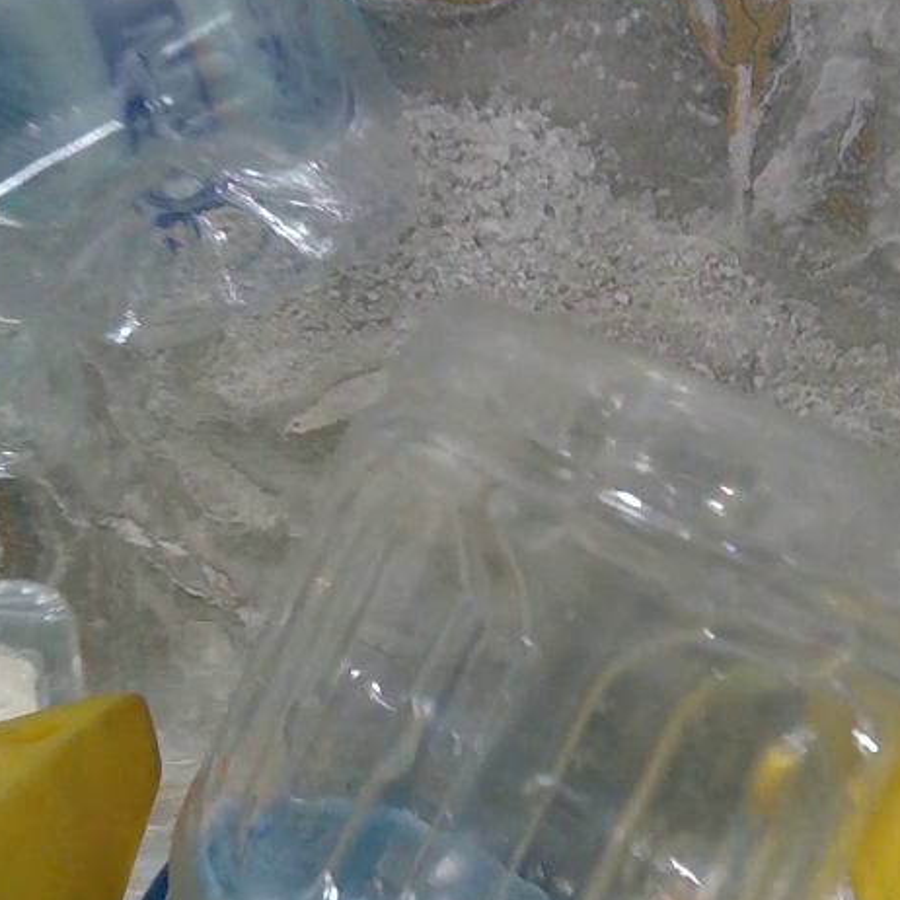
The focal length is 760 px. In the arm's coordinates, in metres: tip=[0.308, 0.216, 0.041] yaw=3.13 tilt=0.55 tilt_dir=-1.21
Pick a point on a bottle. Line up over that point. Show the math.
Bottle: pixel (608, 626)
Where the gripper would land: (516, 688)
Offset right in the picture ≈ 0.014 m
Offset up in the picture ≈ 0.009 m
Picture right, in the arm's axes = (cos(yaw), sin(yaw)) = (cos(3.13), sin(3.13)) = (-1.000, 0.012)
Picture up, in the arm's axes = (-sin(yaw), cos(yaw)) = (-0.012, -1.000)
Move = offset right · picture right + offset up · picture up = 0.014 · (-1.000, 0.012) + 0.009 · (-0.012, -1.000) = (-0.014, -0.009) m
Target = tip + move = (0.308, 0.216) + (-0.014, -0.009) = (0.294, 0.207) m
Distance to move = √((-0.014)² + (-0.009)²) = 0.017 m
Lined up before moving (within 0.02 m)? 0.017 < 0.02, so yes
